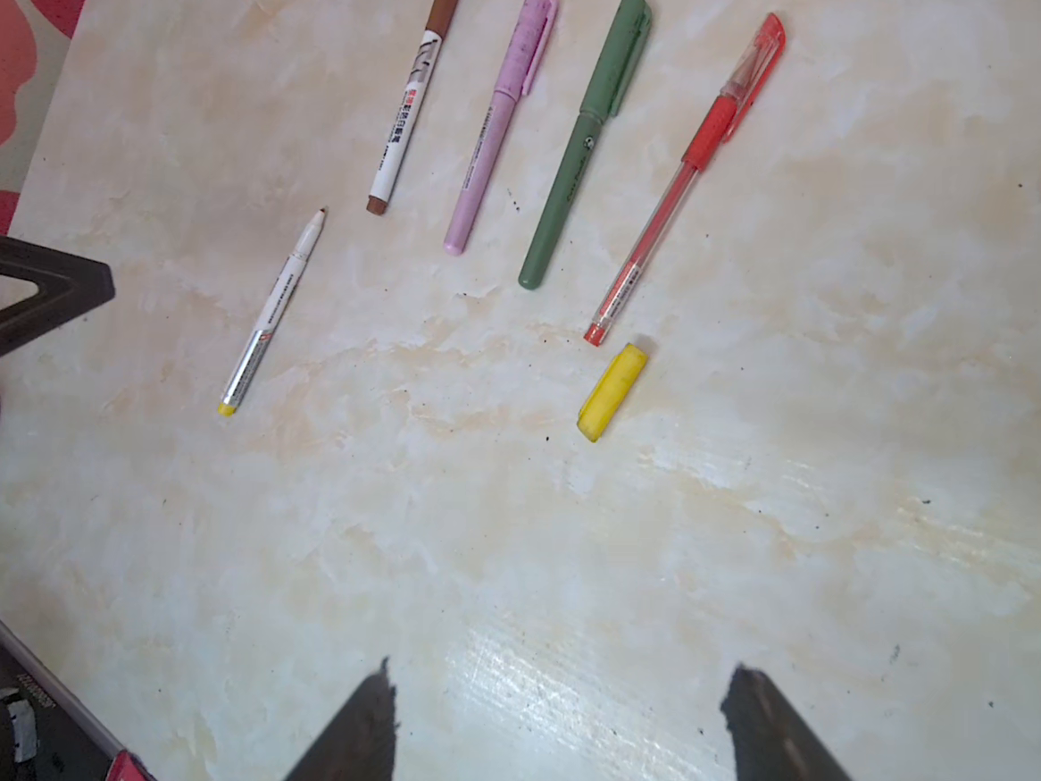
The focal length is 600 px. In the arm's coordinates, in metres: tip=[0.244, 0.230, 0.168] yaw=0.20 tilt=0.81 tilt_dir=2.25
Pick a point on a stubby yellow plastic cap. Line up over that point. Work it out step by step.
Stubby yellow plastic cap: at (610, 392)
Where the gripper would land: (728, 588)
Offset right in the picture ≈ -0.042 m
Offset up in the picture ≈ 0.073 m
Picture right, in the arm's axes = (cos(yaw), sin(yaw)) = (cos(0.20), sin(0.20)) = (0.980, 0.199)
Picture up, in the arm's axes = (-sin(yaw), cos(yaw)) = (-0.199, 0.980)
Move = offset right × picture right + offset up × picture up = -0.042 × (0.980, 0.199) + 0.073 × (-0.199, 0.980) = (-0.056, 0.063) m
New position = tip + move = (0.244, 0.230) + (-0.056, 0.063) = (0.188, 0.293) m
Length of the move = √((-0.056)² + 0.063²) = 0.084 m
Lined up already (within 0.02 m)? 0.084 ≥ 0.02, so no
